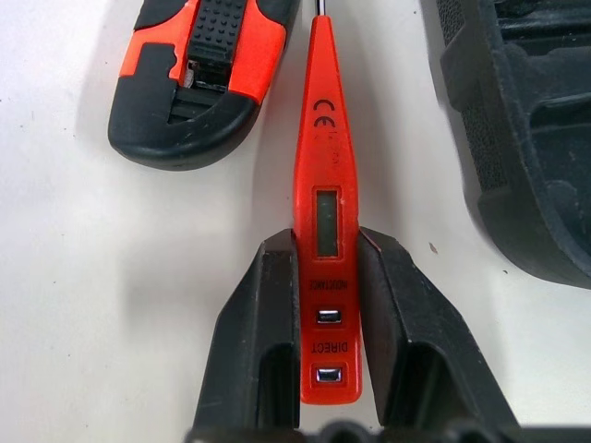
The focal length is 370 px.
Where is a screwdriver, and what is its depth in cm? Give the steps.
Location: (325, 177)
Opposite edges: (294, 203), (358, 201)
Size in pixels = sqrt((358 - 294)**2 + (203 - 201)**2) = 64 px
Physical size ~ 1.6 cm
Depth = focal length * physical size / size in pixels = 370 * 1.6 / 64 = 9.2 cm
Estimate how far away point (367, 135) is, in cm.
10.6
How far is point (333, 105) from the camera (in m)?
0.10
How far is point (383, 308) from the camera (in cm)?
6.9
